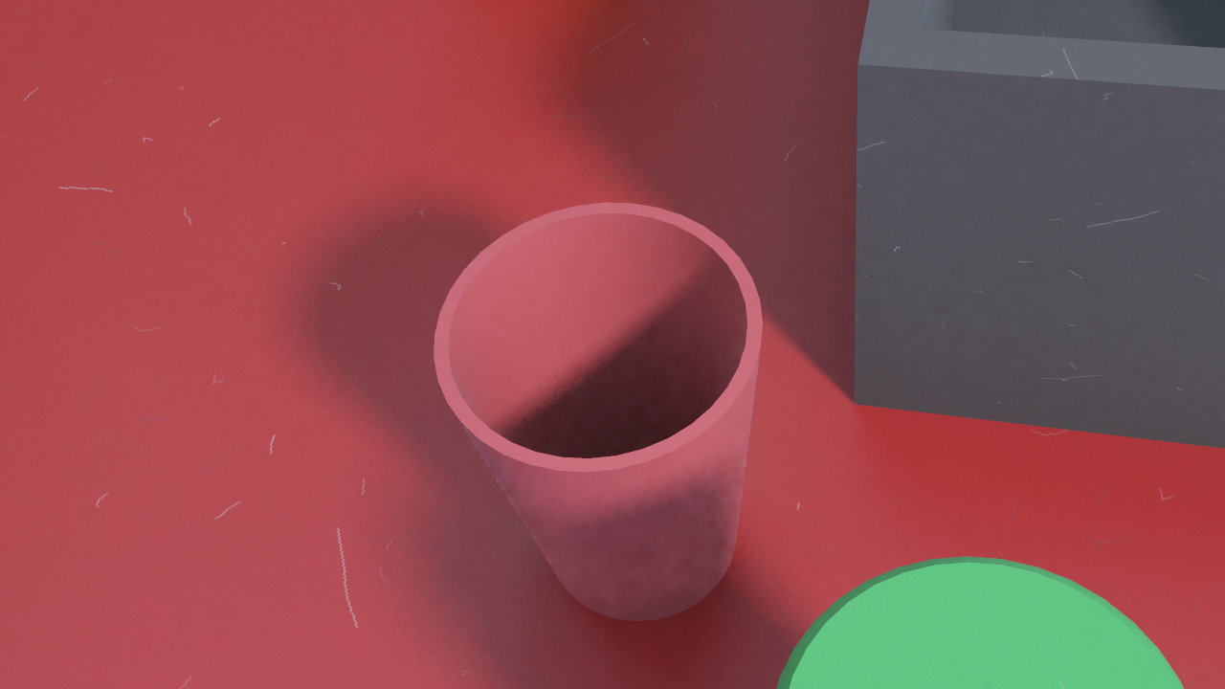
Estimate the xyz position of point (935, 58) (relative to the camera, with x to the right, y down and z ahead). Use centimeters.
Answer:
(6.2, -5.5, 29.2)

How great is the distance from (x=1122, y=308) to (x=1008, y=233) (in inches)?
1.35

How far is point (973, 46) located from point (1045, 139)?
0.024 metres

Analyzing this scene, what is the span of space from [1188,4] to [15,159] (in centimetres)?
36.3

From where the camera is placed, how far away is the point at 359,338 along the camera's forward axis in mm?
423

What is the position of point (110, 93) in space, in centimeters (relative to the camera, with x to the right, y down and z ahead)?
(-16.2, -8.1, 49.4)

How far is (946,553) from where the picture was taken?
36.4cm

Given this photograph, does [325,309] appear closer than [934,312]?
No

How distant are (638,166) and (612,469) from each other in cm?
17.7

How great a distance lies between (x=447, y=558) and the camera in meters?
0.379

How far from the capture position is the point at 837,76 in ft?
1.504

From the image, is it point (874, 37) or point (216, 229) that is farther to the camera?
point (216, 229)

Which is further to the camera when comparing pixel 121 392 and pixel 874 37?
pixel 121 392

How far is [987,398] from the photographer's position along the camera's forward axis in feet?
1.233

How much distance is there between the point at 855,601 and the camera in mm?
222

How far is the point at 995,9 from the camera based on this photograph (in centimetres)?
46.2

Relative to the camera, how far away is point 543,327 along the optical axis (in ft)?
1.126

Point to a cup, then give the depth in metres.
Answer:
(611, 379), 0.363 metres
